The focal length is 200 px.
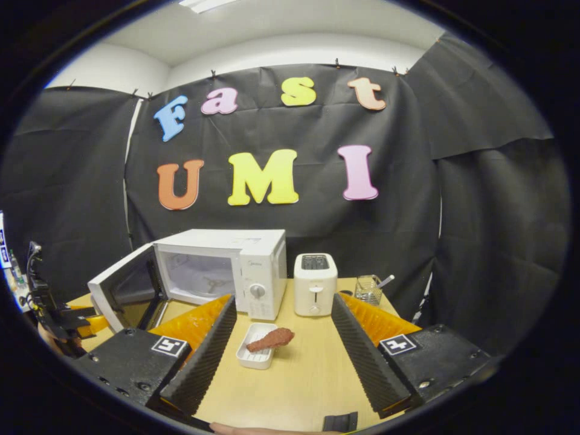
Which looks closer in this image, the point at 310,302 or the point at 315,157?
the point at 310,302

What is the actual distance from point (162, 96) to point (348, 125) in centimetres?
120.8

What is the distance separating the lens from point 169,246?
1.703 feet

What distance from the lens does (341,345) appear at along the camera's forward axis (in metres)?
0.361

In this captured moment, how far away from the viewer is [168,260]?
572 mm

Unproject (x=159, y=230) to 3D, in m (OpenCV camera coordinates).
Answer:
(-0.740, 0.081, 0.921)

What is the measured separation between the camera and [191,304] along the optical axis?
0.538m

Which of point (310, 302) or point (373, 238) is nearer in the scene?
point (310, 302)

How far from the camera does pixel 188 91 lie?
2.886 ft

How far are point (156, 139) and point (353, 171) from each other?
113.0cm

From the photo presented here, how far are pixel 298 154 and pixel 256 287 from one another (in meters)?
0.708

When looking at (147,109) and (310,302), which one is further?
(147,109)

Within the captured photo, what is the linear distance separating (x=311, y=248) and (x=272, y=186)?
1.253 ft

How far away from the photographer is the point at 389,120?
773 mm

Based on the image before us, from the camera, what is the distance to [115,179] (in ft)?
2.535

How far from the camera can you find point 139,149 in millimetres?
848

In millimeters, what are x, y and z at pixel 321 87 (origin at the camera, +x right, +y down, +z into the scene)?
(190, -817, 832)
